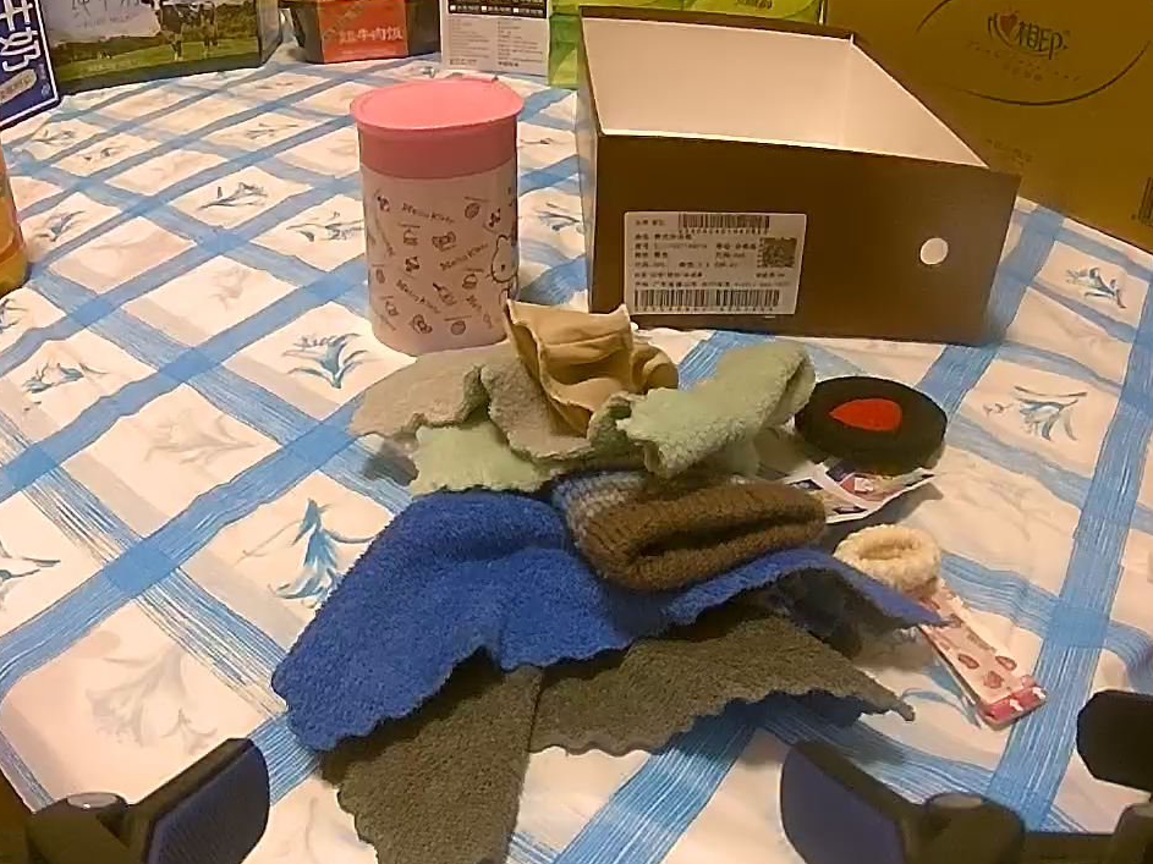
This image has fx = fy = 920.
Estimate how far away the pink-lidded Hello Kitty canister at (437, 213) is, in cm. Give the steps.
Real size ≈ 8.2 cm
Endpoints: (363, 220), (517, 207)
Apparent size = sqrt((517 - 363)^2 + (220 - 207)^2) = 155 px
Distance = focal length * real size / apparent size = 920 * 8.2 / 155 = 48.7 cm
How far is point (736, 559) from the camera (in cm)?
32.2
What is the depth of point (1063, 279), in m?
0.591
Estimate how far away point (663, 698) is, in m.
0.322
